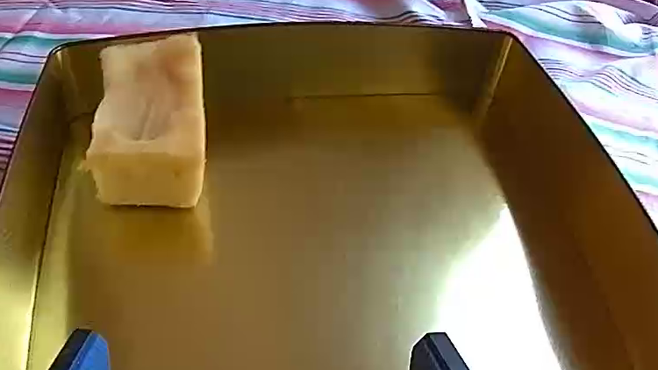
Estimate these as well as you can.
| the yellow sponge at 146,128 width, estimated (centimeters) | 5.3 |
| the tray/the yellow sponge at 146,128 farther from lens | tray |
